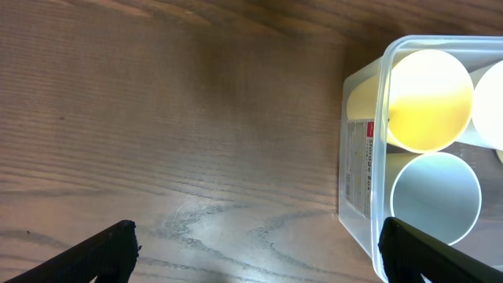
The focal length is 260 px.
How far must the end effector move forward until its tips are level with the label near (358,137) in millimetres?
134 mm

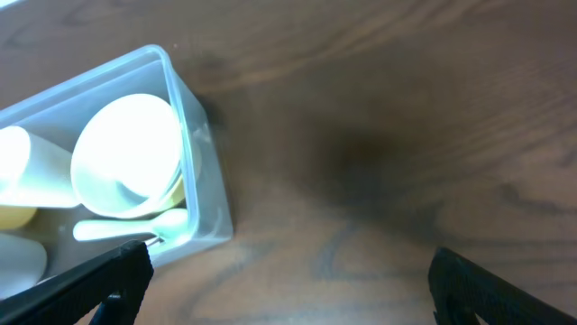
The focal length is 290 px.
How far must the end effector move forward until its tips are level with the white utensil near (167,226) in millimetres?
165 mm

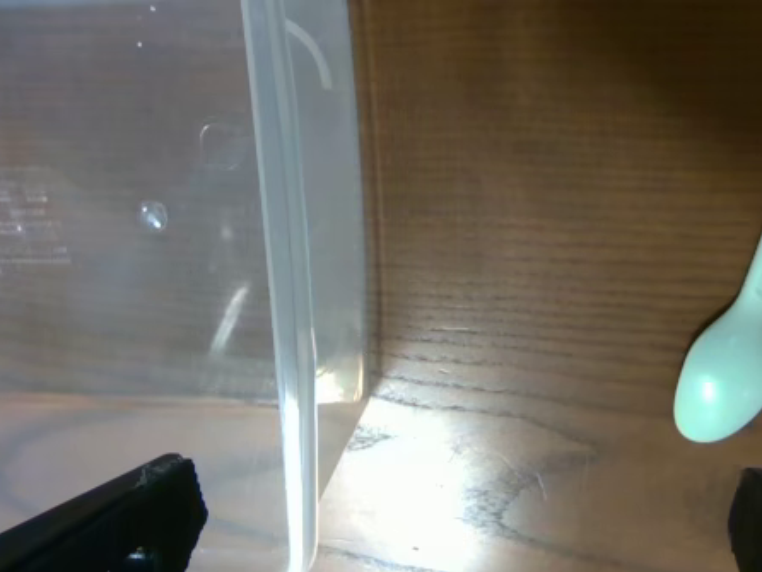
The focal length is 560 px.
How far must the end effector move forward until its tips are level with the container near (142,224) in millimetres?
142 mm

